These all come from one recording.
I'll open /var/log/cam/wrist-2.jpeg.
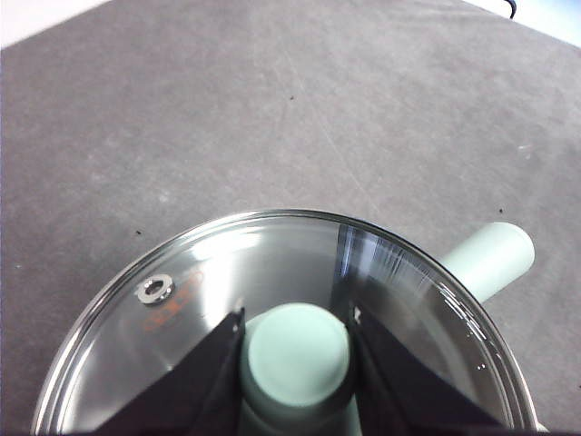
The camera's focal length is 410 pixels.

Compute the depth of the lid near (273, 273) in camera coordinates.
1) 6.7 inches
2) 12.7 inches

1)

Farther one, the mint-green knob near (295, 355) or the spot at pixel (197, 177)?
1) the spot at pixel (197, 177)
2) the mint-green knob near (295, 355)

1)

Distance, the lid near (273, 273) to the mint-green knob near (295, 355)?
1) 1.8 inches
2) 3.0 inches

2)

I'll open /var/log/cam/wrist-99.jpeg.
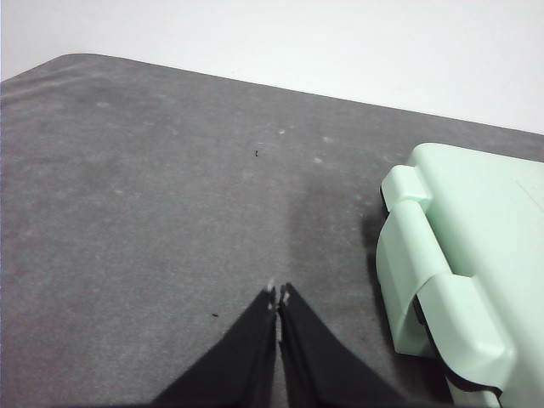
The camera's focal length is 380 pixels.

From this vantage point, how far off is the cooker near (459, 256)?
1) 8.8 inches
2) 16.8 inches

1)

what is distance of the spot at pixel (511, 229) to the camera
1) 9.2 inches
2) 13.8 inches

1)

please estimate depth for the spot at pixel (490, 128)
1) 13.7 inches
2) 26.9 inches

2)

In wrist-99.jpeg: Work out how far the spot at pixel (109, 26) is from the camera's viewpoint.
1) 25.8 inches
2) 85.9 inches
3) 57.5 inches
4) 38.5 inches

1)

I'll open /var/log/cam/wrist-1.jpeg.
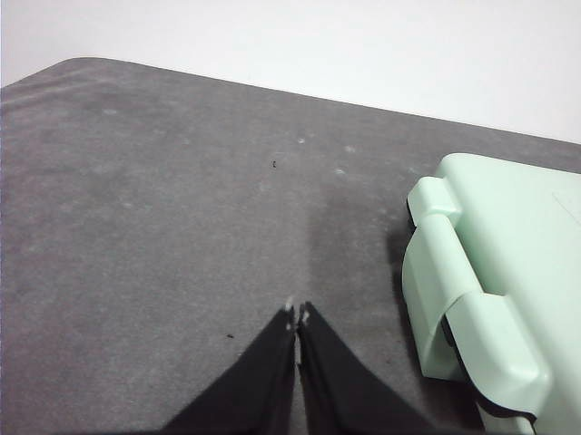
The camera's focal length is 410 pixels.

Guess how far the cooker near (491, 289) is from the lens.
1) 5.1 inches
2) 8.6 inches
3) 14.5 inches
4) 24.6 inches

2)

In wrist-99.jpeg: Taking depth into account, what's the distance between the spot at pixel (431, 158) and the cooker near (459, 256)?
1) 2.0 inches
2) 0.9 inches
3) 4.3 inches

3)

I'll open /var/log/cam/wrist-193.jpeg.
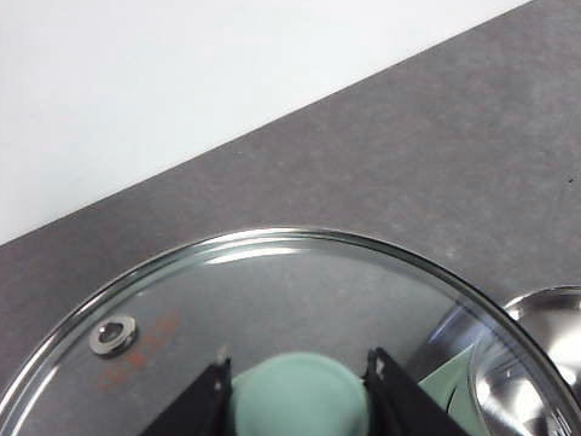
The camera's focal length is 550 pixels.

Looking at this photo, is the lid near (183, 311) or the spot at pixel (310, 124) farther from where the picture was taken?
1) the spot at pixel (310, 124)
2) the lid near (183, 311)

1)

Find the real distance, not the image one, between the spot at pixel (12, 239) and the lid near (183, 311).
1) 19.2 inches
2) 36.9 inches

1)

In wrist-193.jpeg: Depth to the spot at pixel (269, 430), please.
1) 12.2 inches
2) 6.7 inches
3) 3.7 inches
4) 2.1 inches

3)

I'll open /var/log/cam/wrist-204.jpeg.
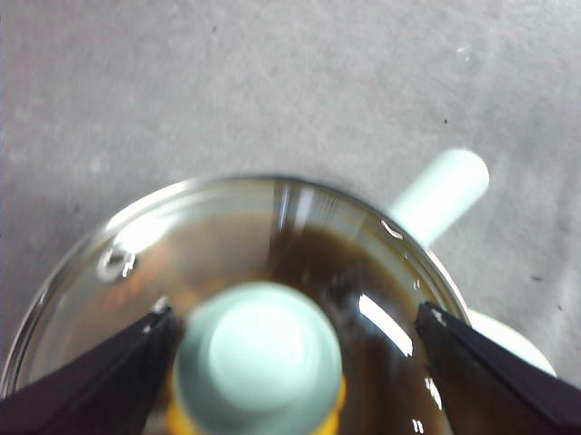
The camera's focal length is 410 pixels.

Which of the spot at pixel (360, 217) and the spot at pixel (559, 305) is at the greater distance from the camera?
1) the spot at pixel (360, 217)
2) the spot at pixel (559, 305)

2)

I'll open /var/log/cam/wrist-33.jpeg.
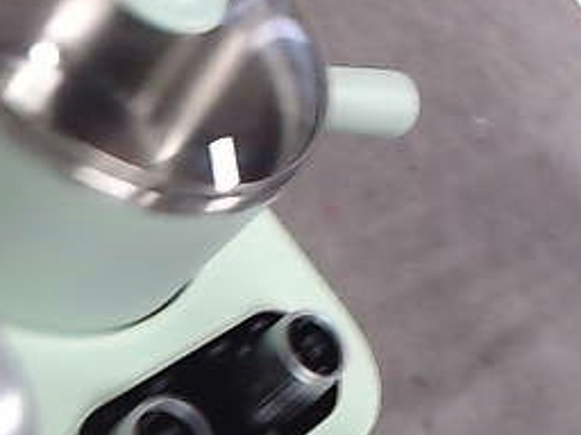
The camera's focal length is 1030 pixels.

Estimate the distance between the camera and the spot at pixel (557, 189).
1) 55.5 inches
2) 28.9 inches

2)

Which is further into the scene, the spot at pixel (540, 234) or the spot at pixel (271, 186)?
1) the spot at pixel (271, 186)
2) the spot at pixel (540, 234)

2)

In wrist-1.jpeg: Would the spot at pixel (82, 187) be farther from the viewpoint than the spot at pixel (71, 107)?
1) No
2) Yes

1)

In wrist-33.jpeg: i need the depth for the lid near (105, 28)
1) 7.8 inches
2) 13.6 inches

2)

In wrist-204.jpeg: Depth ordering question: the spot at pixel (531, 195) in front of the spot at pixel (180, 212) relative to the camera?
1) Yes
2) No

2)

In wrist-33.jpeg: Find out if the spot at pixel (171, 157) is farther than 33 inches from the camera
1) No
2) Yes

1)

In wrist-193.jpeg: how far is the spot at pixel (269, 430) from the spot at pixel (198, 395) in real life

0.6 inches

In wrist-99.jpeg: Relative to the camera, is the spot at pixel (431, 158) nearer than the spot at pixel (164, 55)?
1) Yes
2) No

1)

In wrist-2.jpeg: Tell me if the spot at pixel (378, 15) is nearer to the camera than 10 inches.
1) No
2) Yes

1)

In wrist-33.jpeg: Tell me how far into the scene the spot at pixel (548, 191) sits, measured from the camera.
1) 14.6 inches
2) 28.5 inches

2)

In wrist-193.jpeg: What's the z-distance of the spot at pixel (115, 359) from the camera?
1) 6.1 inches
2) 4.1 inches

1)

